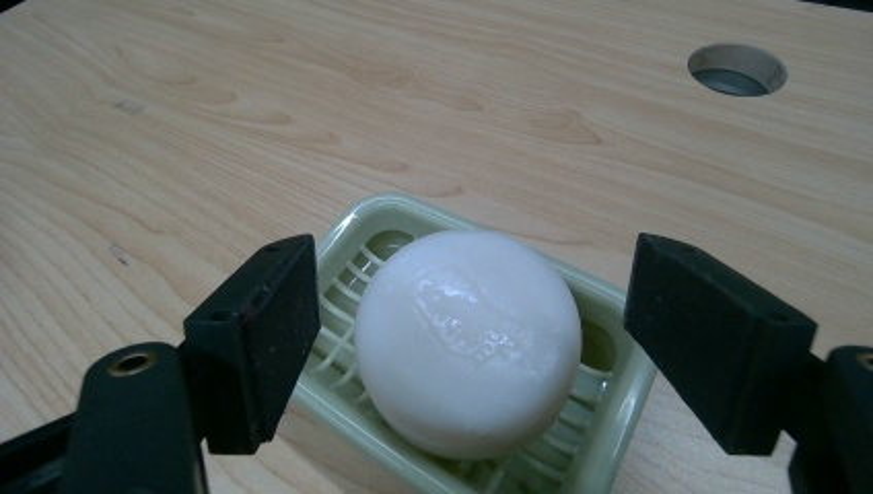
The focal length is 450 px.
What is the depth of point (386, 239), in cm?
18.3
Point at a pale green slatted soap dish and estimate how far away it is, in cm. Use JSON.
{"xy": [355, 235], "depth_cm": 17.5}
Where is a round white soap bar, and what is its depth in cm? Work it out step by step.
Pixel: (468, 340)
Edges: (363, 292), (568, 395)
Size in pixels = √((568 - 363)² + (395 - 292)²) = 229 px
Physical size ≈ 6.3 cm
Distance = focal length × physical size / size in pixels = 450 × 6.3 / 229 = 12.4 cm
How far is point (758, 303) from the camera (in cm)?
6.7
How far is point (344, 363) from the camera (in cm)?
15.8
